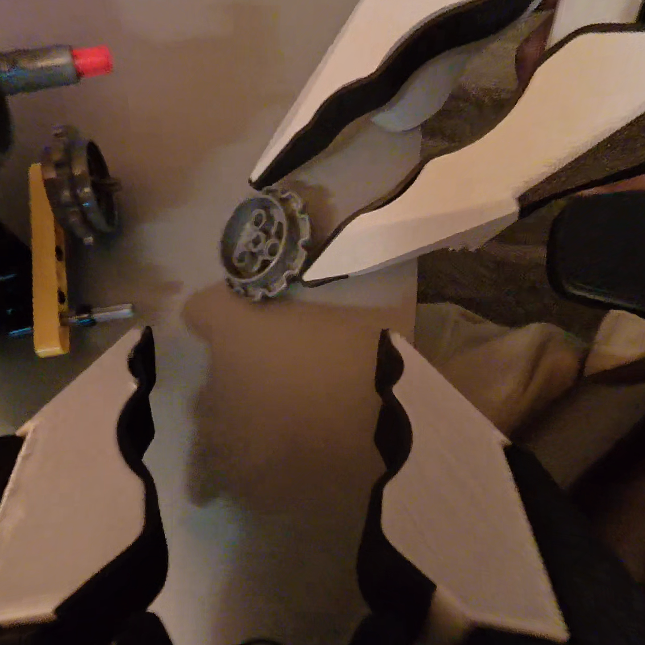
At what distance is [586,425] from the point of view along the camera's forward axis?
0.235 m

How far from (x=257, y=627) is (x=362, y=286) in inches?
4.92

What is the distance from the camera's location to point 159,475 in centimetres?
14.7

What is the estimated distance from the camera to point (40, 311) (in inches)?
5.43

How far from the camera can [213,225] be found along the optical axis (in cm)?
18.5

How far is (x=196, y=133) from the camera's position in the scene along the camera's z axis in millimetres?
200

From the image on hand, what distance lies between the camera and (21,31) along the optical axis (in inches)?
8.28

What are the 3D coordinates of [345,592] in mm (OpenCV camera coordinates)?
(7, 88, 140)

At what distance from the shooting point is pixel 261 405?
0.526 ft

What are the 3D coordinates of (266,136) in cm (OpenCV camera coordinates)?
(-2.5, -7.6, 20.3)

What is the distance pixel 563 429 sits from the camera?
9.42 inches

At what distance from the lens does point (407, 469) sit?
8.4 centimetres

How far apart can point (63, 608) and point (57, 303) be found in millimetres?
110

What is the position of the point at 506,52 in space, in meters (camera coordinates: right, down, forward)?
(0.397, -0.589, 1.177)

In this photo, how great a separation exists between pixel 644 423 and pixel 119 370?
230 millimetres
